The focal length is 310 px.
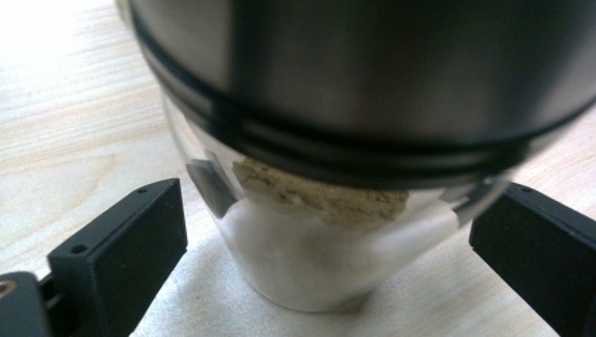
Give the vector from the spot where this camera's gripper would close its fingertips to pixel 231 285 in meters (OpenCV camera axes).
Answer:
(-0.022, 0.014, -0.057)

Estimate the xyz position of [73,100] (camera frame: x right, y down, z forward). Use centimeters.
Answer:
(-5.5, -1.7, 7.5)

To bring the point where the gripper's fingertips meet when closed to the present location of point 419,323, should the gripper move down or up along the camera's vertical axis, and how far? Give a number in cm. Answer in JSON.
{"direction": "down", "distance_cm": 2.1}

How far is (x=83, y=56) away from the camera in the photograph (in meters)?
0.082

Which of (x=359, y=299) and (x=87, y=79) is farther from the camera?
(x=87, y=79)

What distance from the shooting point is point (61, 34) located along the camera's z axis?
86 millimetres

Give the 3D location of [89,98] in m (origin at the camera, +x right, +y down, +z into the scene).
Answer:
(-0.052, -0.017, 0.075)

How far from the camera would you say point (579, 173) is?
7.4cm

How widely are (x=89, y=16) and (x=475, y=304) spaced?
0.407ft

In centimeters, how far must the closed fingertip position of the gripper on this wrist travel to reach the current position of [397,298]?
6.0

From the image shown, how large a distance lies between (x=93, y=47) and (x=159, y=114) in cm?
3.2

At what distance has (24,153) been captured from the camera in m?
0.067

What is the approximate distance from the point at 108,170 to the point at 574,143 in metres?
0.113

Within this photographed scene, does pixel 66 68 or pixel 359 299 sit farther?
pixel 66 68

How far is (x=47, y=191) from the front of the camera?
63mm

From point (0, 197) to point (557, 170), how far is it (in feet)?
0.407

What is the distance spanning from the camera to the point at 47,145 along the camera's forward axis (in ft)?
0.224

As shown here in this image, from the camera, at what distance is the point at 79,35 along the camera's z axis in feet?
0.282

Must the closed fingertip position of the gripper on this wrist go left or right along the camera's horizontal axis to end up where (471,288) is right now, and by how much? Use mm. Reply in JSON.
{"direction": "right", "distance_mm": 24}

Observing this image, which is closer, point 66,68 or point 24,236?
point 24,236

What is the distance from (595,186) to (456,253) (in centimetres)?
4.2

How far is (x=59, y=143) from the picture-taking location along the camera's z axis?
6.8cm

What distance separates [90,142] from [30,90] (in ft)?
0.080

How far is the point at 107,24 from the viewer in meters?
0.089

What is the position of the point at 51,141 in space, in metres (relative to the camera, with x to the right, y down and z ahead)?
(-0.056, -0.006, 0.069)
